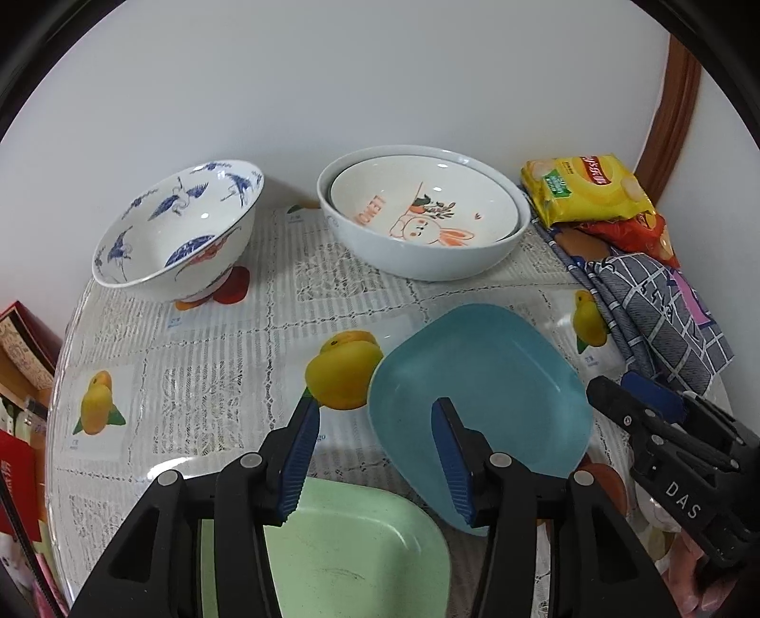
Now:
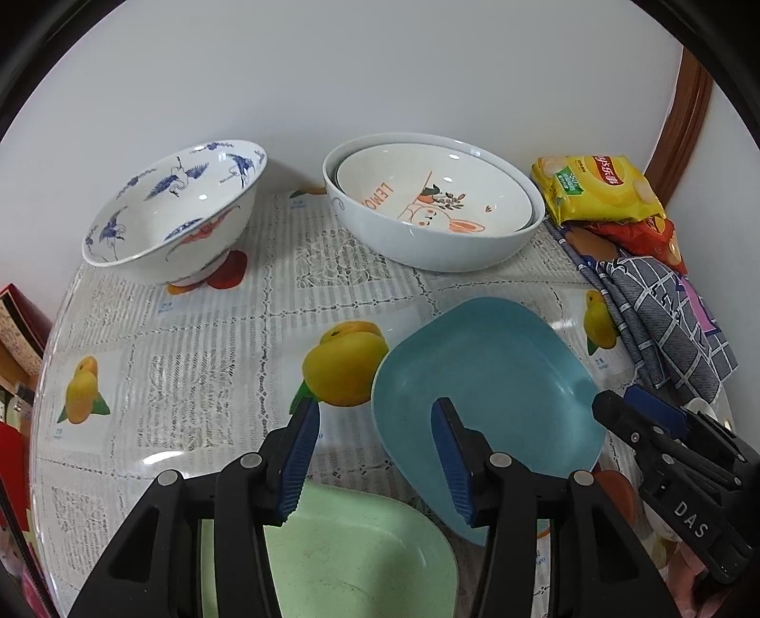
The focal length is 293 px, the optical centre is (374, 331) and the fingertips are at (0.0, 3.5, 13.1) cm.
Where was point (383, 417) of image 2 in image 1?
[379, 419]
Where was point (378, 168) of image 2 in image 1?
[370, 182]
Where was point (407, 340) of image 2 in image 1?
[400, 347]
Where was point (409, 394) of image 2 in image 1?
[404, 397]
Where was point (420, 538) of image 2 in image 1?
[415, 529]
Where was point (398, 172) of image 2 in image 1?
[389, 185]
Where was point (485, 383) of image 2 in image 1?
[476, 385]
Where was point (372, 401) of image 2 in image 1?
[369, 404]
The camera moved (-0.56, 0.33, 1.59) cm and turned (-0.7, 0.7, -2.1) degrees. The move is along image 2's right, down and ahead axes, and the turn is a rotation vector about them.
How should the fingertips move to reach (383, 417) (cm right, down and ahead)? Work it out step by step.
In image 1: (379, 419)
Lens distortion: small
Corrected for the turn = (379, 419) rotated by (0.7, -0.7, 2.1) degrees = (372, 415)
Parallax in x = 372 − 383 = -11 px
Pixels from centre = 372 − 374 = -2 px
Depth = (focal length × move right − pixels from centre × move ahead) / parallax = (293 × (-0.56) − (-2) × 1.59) / (-11) = (-164.08 − (-3.18)) / (-11) = -160.9 / (-11) = 14.6 cm
Right of the camera = (x − centre x) × depth / focal length = (383 − 374) × 14.6 / 293 = 0.4 cm
Down from the camera = (y − centre y) × depth / focal length = (417 − 331) × 14.6 / 293 = 4.3 cm
From the fingertips = (right, down, depth) − fingertips = (0.4, 4.3, 14.6) − (0.0, 3.5, 13.1) = (0.4, 0.8, 1.5) cm
Would the fingertips close on that exact spot? maybe
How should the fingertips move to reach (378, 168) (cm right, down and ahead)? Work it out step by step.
In image 1: (370, 182)
Lens distortion: too large to triangulate
Estimated depth ≈ 27.1 cm
Right of the camera ≈ 0.4 cm
Down from the camera ≈ -16.9 cm
From the fingertips = (right, down, depth) − fingertips = (0.4, -16.9, 27.1) − (0.0, 3.5, 13.1) = (0.4, -20.4, 14.0) cm
Would the fingertips close on that exact spot? no
